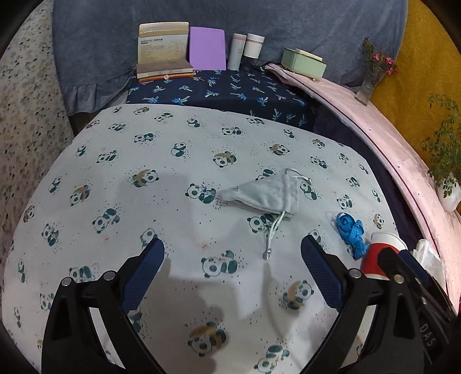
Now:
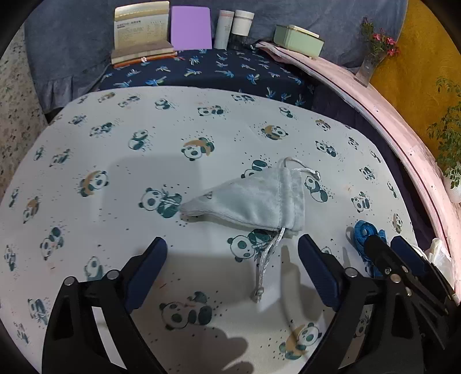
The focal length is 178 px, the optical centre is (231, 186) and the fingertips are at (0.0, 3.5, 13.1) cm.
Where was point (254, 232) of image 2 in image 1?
[264, 215]
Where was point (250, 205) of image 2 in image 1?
[263, 196]
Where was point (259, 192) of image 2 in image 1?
[268, 188]
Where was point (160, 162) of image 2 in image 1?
[198, 166]
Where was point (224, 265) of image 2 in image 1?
[245, 234]
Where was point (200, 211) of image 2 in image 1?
[231, 197]
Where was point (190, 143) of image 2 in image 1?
[219, 155]
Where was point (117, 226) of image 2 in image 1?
[169, 208]
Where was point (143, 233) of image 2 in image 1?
[190, 213]
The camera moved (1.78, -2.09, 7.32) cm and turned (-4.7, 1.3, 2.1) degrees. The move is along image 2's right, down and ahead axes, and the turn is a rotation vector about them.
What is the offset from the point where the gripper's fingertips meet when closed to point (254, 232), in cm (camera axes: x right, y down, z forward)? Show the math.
Same point in image 1: (264, 215)
Lens distortion: small
Corrected for the turn = (264, 215) rotated by (4.7, -1.3, -2.1) degrees = (260, 199)
Shift in y = 199 - 232 = -33 px
Pixels from centre = 199 - 186 = 13 px
Depth = (focal length · move down - pixels from centre · move ahead) / shift = (178 · (-2.09) - 13 · 7.32) / (-33) = (-372.02 - 95.16) / (-33) = -467.18 / (-33) = 14.2 cm
Right of the camera = (x - centre x) · depth / focal length = (254 - 231) · 14.2 / 178 = 1.8 cm
Down from the camera = (y - centre y) · depth / focal length = (232 - 186) · 14.2 / 178 = 3.7 cm
From the fingertips = (right, down, depth) - fingertips = (1.8, 3.7, 14.2) - (0.0, 3.5, 13.1) = (1.8, 0.2, 1.1) cm
Between the fingers? maybe
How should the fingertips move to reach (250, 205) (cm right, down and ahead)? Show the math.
Same point in image 1: (263, 196)
Lens distortion: small
Corrected for the turn = (263, 196) rotated by (4.7, -1.3, -2.1) degrees = (259, 180)
Shift in y = 180 - 205 = -25 px
Pixels from centre = 180 - 186 = -6 px
Depth = (focal length · move down - pixels from centre · move ahead) / shift = (178 · (-2.09) - (-6) · 7.32) / (-25) = (-372.02 - (-43.92)) / (-25) = -328.1 / (-25) = 13.1 cm
Right of the camera = (x - centre x) · depth / focal length = (250 - 231) · 13.1 / 178 = 1.4 cm
Down from the camera = (y - centre y) · depth / focal length = (205 - 186) · 13.1 / 178 = 1.4 cm
From the fingertips = (right, down, depth) - fingertips = (1.4, 1.4, 13.1) - (0.0, 3.5, 13.1) = (1.4, -2.1, 0.0) cm
Between the fingers? no
